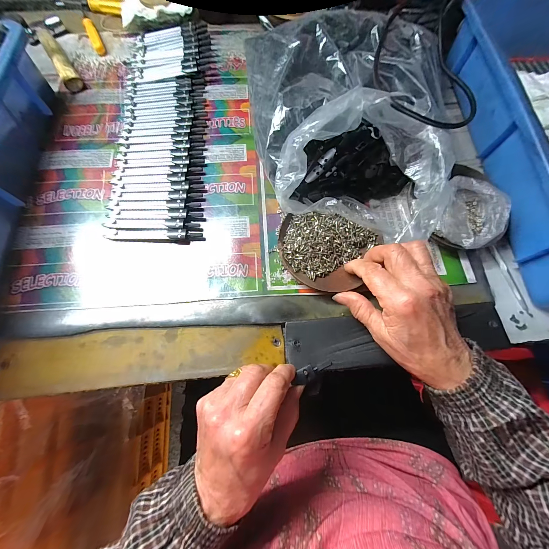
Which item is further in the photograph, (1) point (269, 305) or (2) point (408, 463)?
(2) point (408, 463)

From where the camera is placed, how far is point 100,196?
1.033 feet

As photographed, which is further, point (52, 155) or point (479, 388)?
point (52, 155)

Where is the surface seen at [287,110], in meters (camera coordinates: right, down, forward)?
(0.015, -0.180, 0.275)

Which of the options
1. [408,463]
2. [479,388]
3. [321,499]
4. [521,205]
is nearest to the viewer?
[479,388]

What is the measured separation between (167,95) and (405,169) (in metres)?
0.34

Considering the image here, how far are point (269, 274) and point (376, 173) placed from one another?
0.18 meters

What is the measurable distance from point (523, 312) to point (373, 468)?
24.8 centimetres

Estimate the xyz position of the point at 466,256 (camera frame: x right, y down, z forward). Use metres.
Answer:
(0.227, -0.021, 0.294)

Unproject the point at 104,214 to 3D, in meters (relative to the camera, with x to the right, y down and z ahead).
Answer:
(-0.208, -0.073, 0.305)

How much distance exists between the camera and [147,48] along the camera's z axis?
382 mm

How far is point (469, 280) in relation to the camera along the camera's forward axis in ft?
0.93

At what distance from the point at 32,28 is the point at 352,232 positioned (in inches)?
22.84

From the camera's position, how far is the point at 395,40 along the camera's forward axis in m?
0.31

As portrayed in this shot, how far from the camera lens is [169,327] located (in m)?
0.26

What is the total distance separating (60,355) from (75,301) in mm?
57

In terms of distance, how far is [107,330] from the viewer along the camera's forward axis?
261 millimetres

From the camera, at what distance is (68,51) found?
393 millimetres

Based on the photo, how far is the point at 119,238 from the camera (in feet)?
0.97

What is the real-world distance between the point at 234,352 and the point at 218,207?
6.91 inches

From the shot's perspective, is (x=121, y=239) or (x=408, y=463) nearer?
(x=121, y=239)

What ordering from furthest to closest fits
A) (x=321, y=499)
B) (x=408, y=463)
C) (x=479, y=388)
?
1. (x=408, y=463)
2. (x=321, y=499)
3. (x=479, y=388)

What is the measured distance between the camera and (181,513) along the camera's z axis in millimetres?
184
